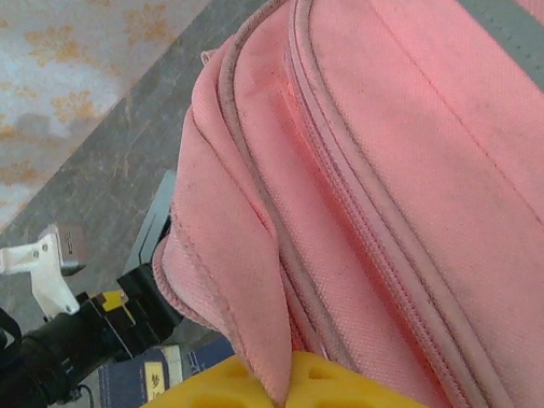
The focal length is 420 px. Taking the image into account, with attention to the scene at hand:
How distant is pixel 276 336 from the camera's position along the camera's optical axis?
0.264 ft

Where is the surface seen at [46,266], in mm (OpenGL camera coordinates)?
(-189, -53, -357)

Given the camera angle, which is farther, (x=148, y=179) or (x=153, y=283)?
(x=148, y=179)

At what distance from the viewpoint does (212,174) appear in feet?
0.331

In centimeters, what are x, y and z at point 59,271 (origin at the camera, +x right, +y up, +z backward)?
(-17.6, -5.7, -35.3)

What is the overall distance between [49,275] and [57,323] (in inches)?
1.75

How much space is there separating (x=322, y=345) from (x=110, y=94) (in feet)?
1.643

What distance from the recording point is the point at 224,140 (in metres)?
0.109

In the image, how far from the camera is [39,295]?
365 mm

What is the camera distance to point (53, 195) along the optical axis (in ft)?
1.937

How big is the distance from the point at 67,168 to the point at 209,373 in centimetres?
57.0

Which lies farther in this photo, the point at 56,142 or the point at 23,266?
the point at 56,142

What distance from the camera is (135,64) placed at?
497mm

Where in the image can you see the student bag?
(422,176)

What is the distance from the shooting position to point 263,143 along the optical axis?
11.6 centimetres

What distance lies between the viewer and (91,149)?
0.553m

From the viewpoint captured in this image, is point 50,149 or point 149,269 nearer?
point 149,269
